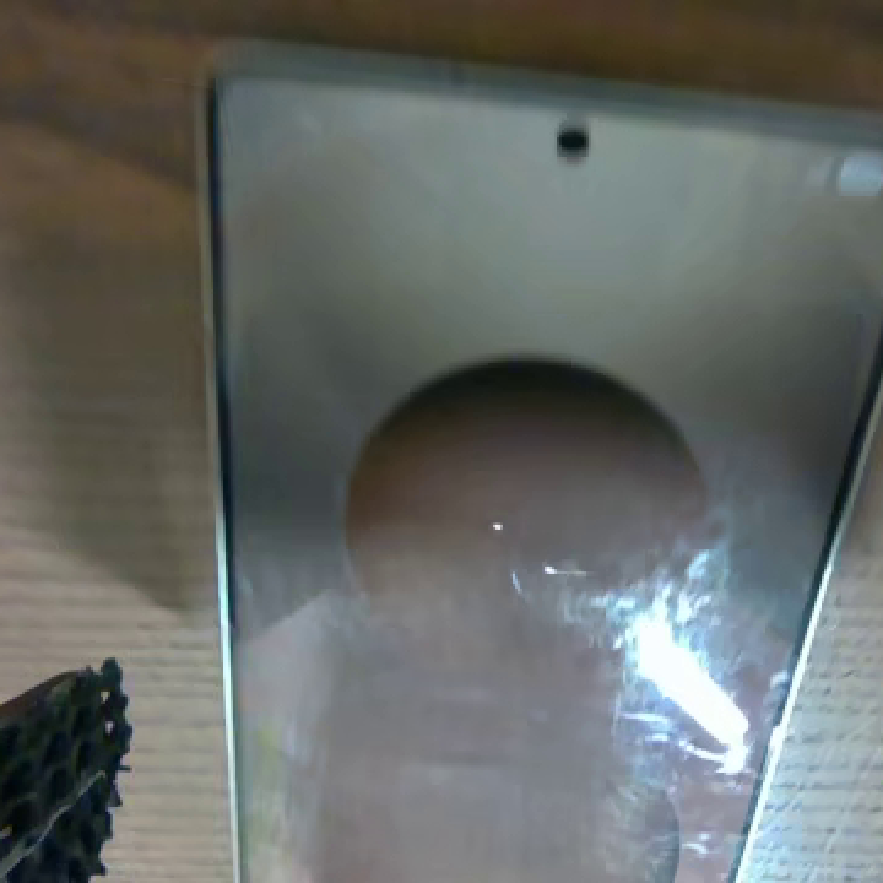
the phone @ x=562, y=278 distance (gripper tips) = 54 mm
